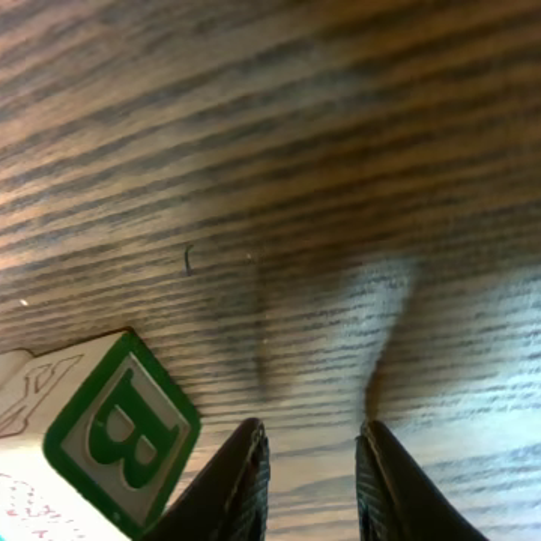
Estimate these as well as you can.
tool tip to the block near (65,460), distance please Answer: 4.3 centimeters
